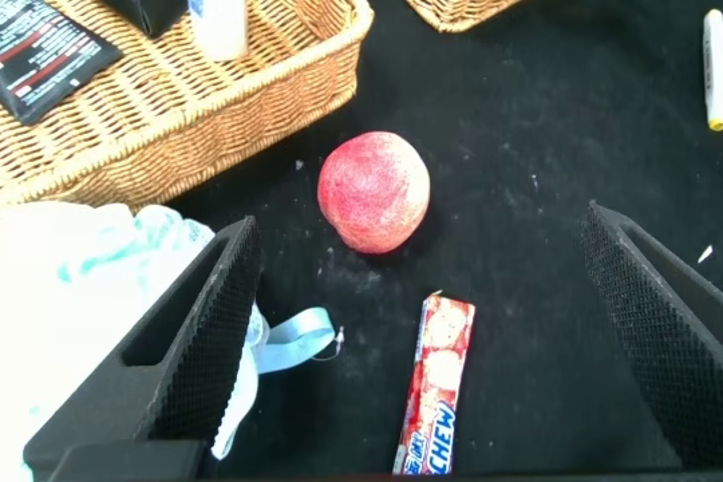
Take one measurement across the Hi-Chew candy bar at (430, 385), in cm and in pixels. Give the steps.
Physical span ≈ 2.8 cm
Endpoints: (411, 382), (460, 391)
Span in the image = √((460 - 411)² + (391 - 382)²) = 50 px
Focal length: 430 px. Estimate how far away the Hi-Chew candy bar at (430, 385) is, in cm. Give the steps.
Distance = focal length · physical span / span in the image = 430 · 2.8 / 50 = 24.1 cm
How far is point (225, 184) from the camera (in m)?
0.286
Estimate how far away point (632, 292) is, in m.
0.095
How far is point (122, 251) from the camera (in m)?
0.173
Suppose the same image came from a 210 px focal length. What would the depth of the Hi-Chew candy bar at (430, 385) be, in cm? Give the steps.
Distance = focal length · physical span / span in the image = 210 · 2.8 / 50 = 11.8 cm
